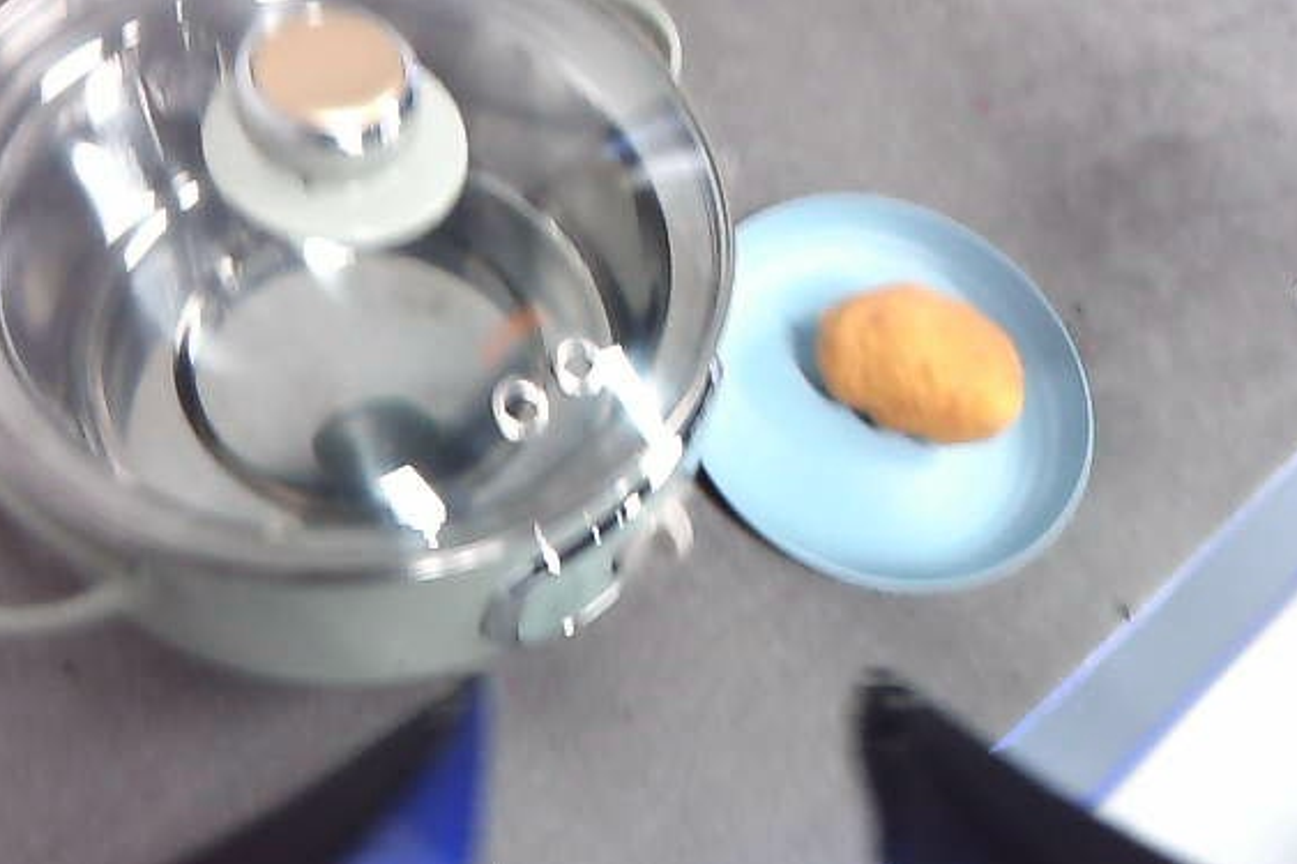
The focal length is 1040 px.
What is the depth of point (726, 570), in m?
0.443
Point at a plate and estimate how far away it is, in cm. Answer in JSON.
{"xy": [883, 510], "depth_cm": 46.2}
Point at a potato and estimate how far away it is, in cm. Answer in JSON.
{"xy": [911, 355], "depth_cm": 44.1}
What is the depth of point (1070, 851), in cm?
8.6
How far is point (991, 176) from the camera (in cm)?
55.7
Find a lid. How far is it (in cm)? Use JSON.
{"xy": [325, 245], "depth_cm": 28.7}
